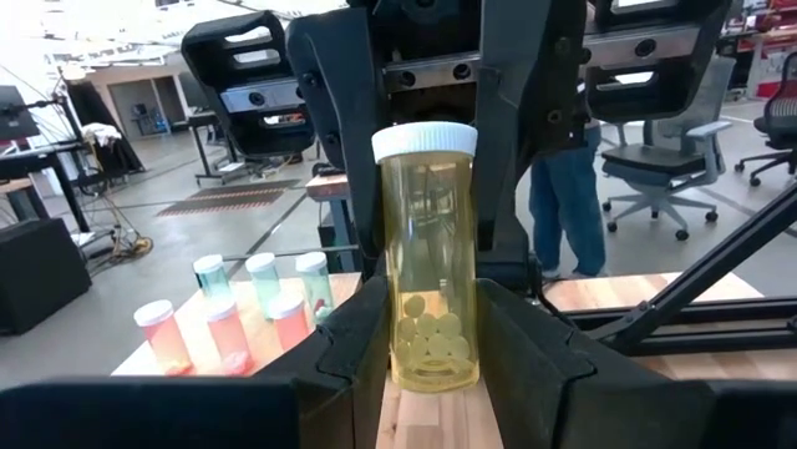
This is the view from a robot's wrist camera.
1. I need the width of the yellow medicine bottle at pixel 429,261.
0.9 inches
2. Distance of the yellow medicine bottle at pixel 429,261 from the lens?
3.9 inches
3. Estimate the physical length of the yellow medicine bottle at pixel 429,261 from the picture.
2.6 inches
